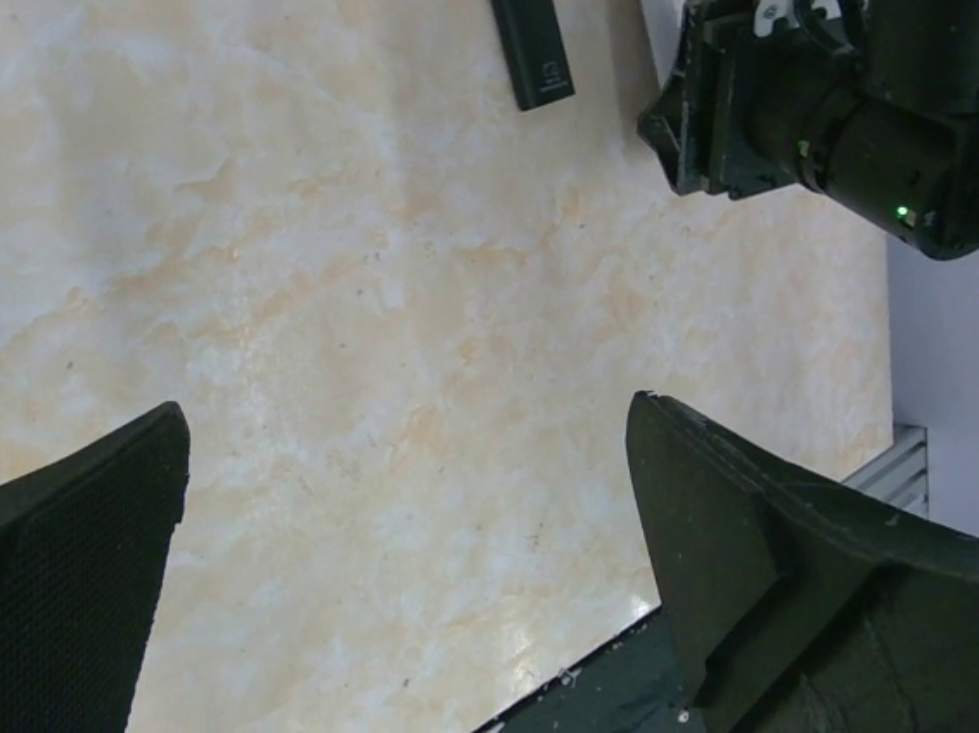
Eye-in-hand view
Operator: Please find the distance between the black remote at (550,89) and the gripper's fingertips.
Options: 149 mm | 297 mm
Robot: 297 mm
